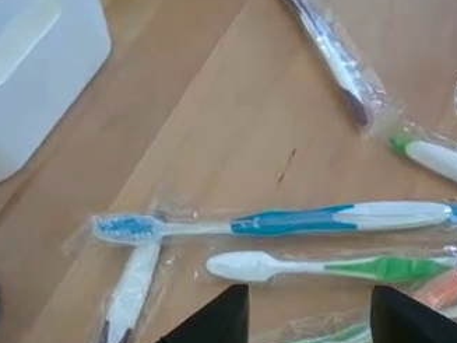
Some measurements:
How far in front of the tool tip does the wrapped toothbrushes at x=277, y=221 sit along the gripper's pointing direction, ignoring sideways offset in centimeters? Looks like 11.2 cm.
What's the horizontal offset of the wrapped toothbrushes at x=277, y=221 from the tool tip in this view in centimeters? It comes to 0.5 cm left.
